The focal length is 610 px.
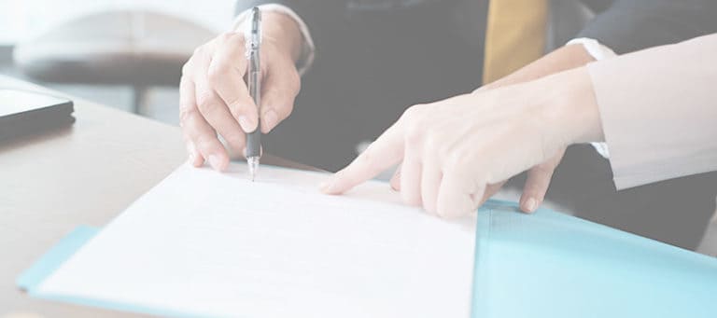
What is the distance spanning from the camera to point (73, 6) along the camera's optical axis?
2.78m

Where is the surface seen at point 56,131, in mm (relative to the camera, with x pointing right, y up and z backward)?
(-370, 33, -750)

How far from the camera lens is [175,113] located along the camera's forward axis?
88.3 inches

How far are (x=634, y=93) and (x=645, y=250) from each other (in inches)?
5.7

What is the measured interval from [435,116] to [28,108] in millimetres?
494

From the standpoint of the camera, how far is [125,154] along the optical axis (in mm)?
700

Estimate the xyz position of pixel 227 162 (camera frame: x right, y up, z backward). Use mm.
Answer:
(-140, -4, -655)

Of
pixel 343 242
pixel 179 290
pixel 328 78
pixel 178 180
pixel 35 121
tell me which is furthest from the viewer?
pixel 328 78

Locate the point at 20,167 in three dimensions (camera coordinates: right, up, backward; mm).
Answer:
(-360, -9, -651)

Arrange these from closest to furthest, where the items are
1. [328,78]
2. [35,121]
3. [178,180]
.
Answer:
[178,180] < [35,121] < [328,78]

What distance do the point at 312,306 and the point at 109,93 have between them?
2.22m

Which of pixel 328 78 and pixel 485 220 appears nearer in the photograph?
pixel 485 220

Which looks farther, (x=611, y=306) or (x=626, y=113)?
(x=626, y=113)

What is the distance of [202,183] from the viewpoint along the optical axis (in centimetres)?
62

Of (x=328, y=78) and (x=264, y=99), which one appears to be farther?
(x=328, y=78)

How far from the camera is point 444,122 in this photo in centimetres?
57

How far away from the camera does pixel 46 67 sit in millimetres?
1372

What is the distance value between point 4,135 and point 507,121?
565 millimetres

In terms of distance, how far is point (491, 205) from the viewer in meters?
0.64

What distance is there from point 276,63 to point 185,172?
0.19 metres

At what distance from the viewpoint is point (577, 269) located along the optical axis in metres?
0.51

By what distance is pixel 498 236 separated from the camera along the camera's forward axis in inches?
22.1

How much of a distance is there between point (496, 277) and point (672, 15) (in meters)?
0.59
